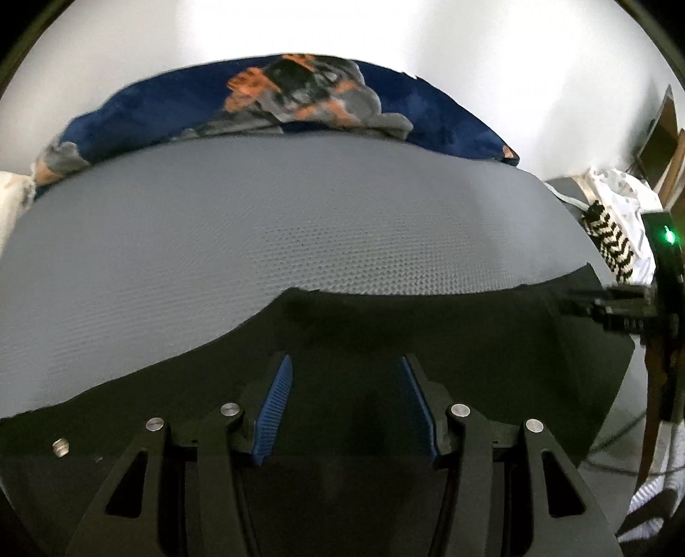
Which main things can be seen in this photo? Black cloth, grey textured surface, blue patterned fabric, two grippers, black-and-white patterned fabric, white wall
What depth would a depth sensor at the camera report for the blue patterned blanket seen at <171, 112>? 24.6 centimeters
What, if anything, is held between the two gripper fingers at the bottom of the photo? Nothing
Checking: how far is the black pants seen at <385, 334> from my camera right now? 17.4 centimeters
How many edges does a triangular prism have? Nine
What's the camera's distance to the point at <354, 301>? 18.7 centimeters
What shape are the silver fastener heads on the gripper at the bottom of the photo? They are round.
